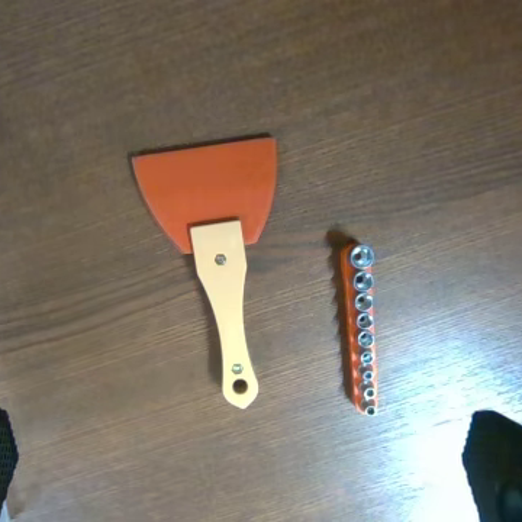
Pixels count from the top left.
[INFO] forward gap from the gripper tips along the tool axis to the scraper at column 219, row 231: 222 millimetres
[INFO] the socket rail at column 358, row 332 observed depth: 327 millimetres
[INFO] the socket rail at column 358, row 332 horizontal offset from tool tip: right: 85 millimetres
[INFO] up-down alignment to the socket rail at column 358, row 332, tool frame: down: 111 millimetres
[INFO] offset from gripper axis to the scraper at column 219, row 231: left: 12 millimetres, then down: 42 millimetres
